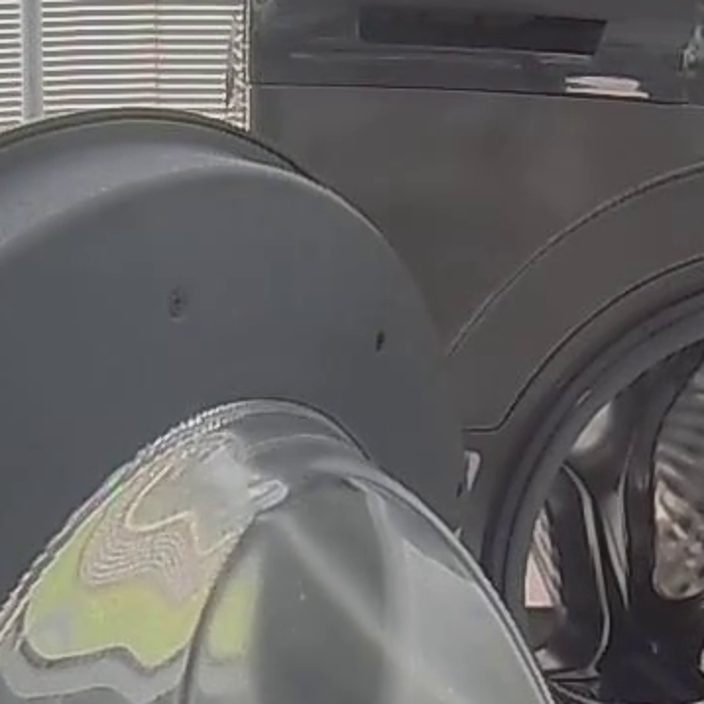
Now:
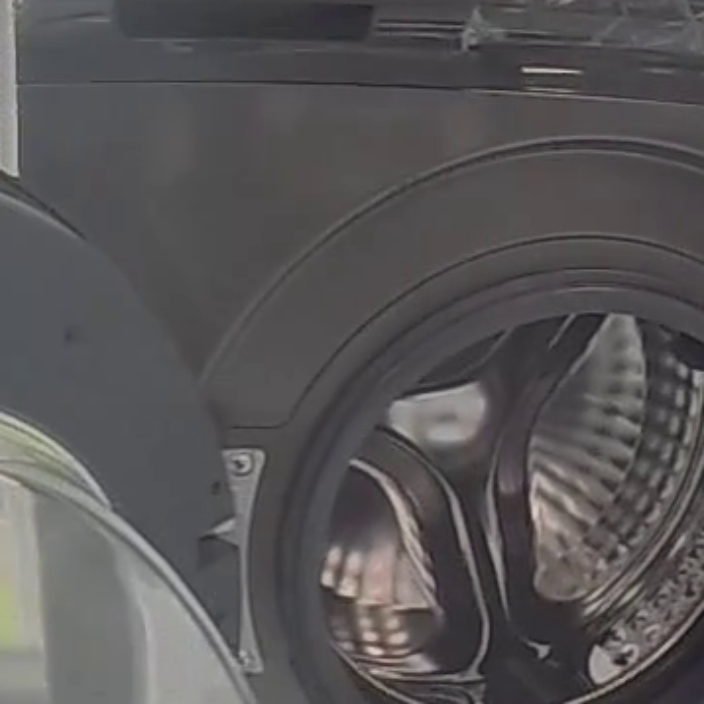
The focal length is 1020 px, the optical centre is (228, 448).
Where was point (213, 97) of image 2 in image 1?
[448, 106]
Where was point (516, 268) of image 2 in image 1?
out of view
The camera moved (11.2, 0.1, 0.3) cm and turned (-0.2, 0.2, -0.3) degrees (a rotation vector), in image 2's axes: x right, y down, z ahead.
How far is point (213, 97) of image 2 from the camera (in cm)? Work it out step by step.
In image 1: (448, 106)
Lens distortion: too large to triangulate
Depth: about 46.6 cm
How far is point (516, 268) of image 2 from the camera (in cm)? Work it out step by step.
In image 1: out of view, so can't triangulate
Depth: about 49.9 cm
